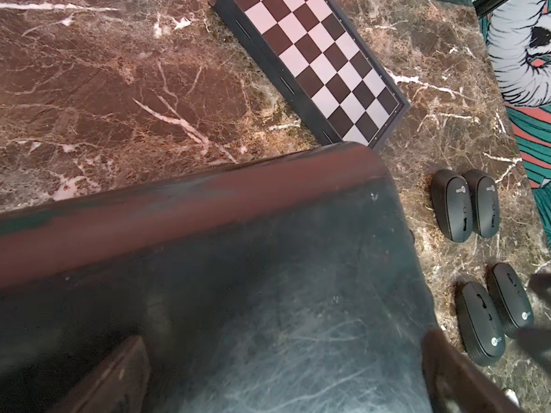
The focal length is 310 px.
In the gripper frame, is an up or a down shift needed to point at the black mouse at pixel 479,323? You'd move down.
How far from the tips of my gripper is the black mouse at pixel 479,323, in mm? About 410 millimeters straight-line.
